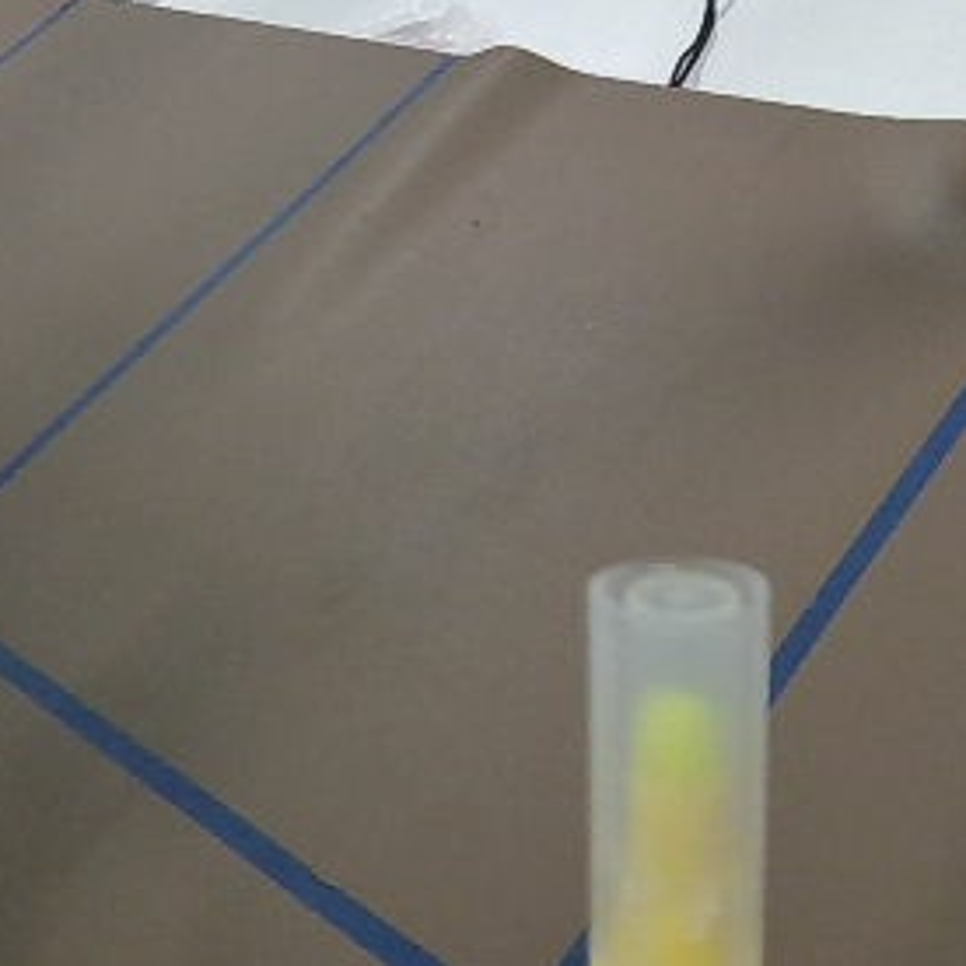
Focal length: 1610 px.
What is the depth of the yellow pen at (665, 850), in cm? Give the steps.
True size ≈ 1.5 cm
Edges: (593, 850), (761, 850)
Size in the image = 761 - 593 = 168 px
Distance from the camera = focal length · true size / size in the image = 1610 · 1.5 / 168 = 14.4 cm
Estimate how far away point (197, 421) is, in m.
0.73
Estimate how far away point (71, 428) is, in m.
0.76
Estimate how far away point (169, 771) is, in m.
0.58
